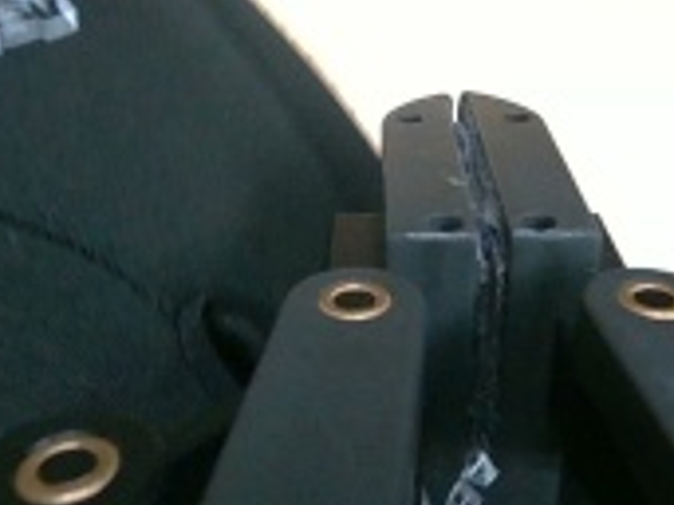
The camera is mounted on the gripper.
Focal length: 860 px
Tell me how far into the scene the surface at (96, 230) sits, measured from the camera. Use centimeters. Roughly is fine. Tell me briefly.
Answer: It's 14 cm away.
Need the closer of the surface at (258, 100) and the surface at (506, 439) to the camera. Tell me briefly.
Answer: It looks like the surface at (506, 439) is nearer.
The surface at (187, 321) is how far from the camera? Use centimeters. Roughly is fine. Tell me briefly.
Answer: It's about 14 cm away.
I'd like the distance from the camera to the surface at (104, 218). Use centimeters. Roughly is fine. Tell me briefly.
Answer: That's 14 cm.
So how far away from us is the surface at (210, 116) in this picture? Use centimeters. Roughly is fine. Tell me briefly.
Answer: 16 cm, roughly.
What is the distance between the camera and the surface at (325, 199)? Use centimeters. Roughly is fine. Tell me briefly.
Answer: That's 15 cm.
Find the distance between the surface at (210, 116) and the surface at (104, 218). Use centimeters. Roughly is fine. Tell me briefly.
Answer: It comes to 3 cm.
